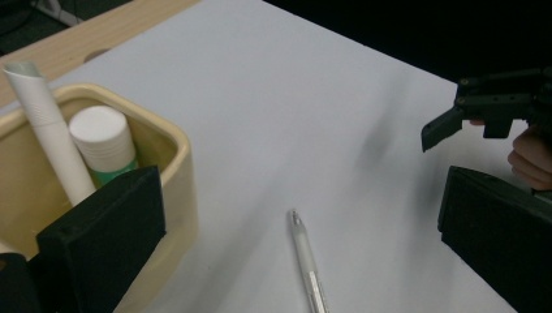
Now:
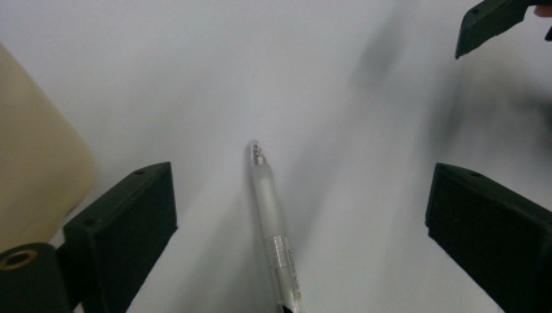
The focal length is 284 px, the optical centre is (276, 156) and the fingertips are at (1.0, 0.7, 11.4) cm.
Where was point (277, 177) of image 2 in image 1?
[309, 232]
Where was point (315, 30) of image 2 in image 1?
[329, 129]
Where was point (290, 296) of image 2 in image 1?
out of view
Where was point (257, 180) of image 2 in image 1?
[296, 235]
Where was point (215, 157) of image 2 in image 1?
[267, 219]
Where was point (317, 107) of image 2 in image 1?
[333, 183]
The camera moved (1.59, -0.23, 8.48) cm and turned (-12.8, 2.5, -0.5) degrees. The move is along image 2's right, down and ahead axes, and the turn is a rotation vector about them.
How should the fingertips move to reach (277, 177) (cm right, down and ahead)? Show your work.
In image 1: (309, 232)
Lens distortion: small
Corrected for the turn = (309, 232) rotated by (12.8, -2.5, 0.5) degrees = (295, 167)
Shift in x = 295 - 277 = 18 px
Pixels from centre = 295 - 276 = 19 px
Depth = (focal length * move right - pixels from centre * move ahead) / shift = (284 * 1.59 - 19 * 8.48) / 18 = (451.56 - 161.12) / 18 = 290.44 / 18 = 16.1 cm
Right of the camera = (x - centre x) * depth / focal length = (277 - 276) * 16.1 / 284 = 0.1 cm
Down from the camera = (y - centre y) * depth / focal length = (177 - 156) * 16.1 / 284 = 1.2 cm
Offset = (right, down, depth) - fingertips = (0.1, 1.2, 16.1) - (1.0, 0.7, 11.4) = (-0.9, 0.5, 4.7) cm
Would the fingertips close on that exact spot? no
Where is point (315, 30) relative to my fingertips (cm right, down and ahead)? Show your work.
In image 1: (329, 129)
Lens distortion: small
Corrected for the turn = (329, 129) rotated by (12.8, -2.5, 0.5) degrees = (319, 63)
Shift in y = 63 - 30 = 33 px
Pixels from centre = 63 - 156 = -93 px
Depth = (focal length * move down - pixels from centre * move ahead) / shift = (284 * (-0.23) - (-93) * 8.48) / 33 = (-65.32 - (-788.64)) / 33 = 723.32 / 33 = 21.9 cm
Right of the camera = (x - centre x) * depth / focal length = (315 - 276) * 21.9 / 284 = 3.0 cm
Down from the camera = (y - centre y) * depth / focal length = (30 - 156) * 21.9 / 284 = -9.7 cm
Offset = (right, down, depth) - fingertips = (3.0, -9.7, 21.9) - (1.0, 0.7, 11.4) = (2.0, -10.4, 10.5) cm
Would the fingertips close on that exact spot? no
